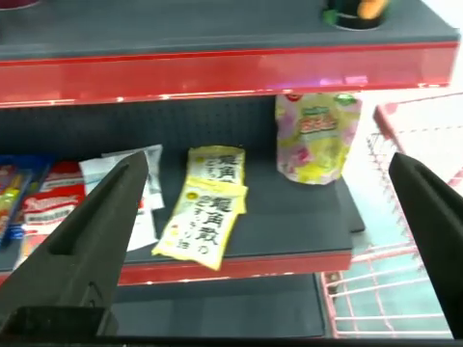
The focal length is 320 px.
Question: What's the yellow packet seen at column 210, row 201's width?
Answer: Something like 123 mm.

Question: How far does the yellow packet seen at column 210, row 201 lie from the point of view of this shot?
Answer: Roughly 654 mm.

